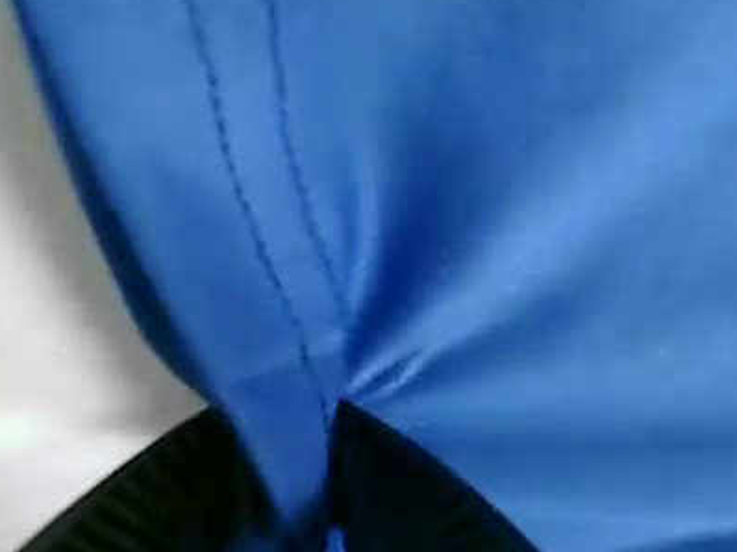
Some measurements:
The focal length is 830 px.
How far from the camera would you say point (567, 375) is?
0.134m.
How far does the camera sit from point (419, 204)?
0.122m.
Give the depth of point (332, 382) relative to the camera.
0.127m.
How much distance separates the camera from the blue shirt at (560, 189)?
0.119m.
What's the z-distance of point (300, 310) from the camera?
0.124m.
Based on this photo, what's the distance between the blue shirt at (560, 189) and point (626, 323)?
0.027m.
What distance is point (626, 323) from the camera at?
0.131m.
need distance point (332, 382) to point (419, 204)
0.030m.
